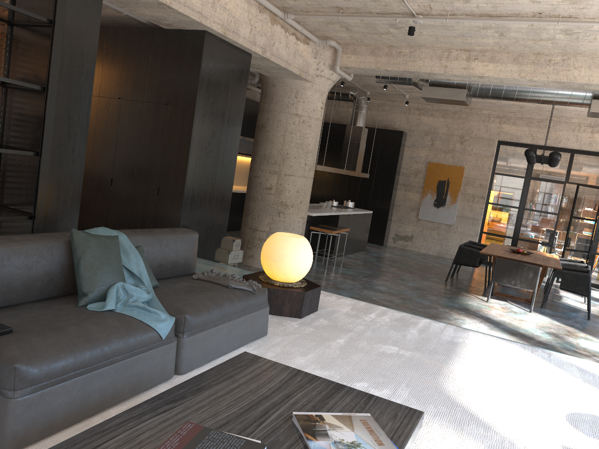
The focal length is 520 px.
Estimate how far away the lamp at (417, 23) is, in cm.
606.5
